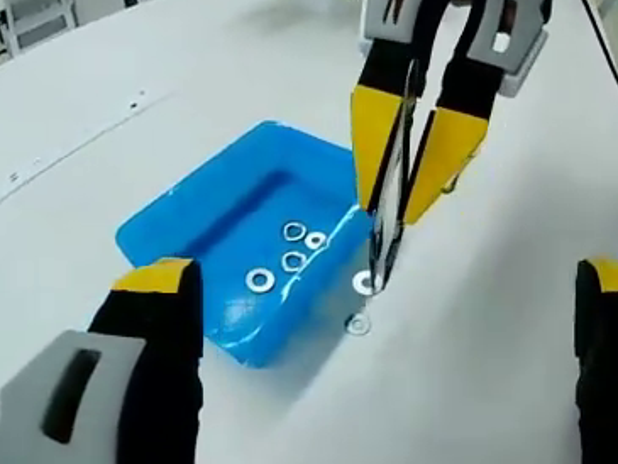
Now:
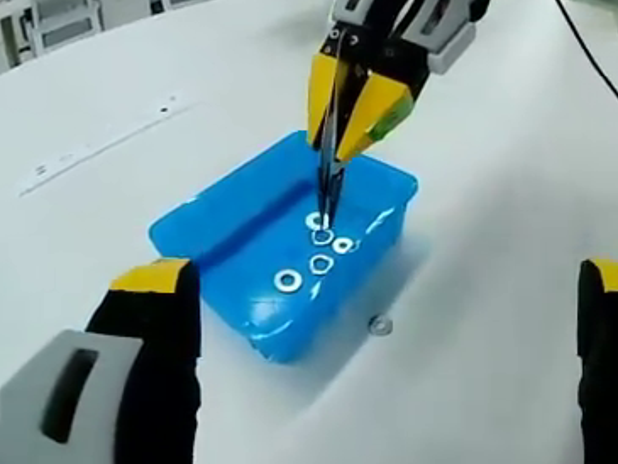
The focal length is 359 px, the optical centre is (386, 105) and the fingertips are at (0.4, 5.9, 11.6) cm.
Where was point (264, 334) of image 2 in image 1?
[237, 338]
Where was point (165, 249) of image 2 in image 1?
[132, 251]
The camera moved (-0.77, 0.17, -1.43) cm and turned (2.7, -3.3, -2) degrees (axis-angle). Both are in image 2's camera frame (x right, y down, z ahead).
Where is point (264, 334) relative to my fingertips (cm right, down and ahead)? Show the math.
Match in image 1: (237, 338)
Lens distortion: too large to triangulate
Depth ~ 14.5 cm
Right of the camera ~ -6.1 cm
Down from the camera ~ 11.5 cm
Offset = (right, down, depth) - fingertips = (-6.1, 11.5, 14.5) - (0.4, 5.9, 11.6) = (-6.5, 5.6, 2.9) cm
Would closing now pinch that exact spot? no
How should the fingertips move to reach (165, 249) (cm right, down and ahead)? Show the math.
Match in image 1: (132, 251)
Lens distortion: too large to triangulate
Depth ~ 19.1 cm
Right of the camera ~ -14.8 cm
Down from the camera ~ 9.6 cm
Offset = (right, down, depth) - fingertips = (-14.8, 9.6, 19.1) - (0.4, 5.9, 11.6) = (-15.2, 3.7, 7.5) cm
Would closing now pinch that exact spot? no
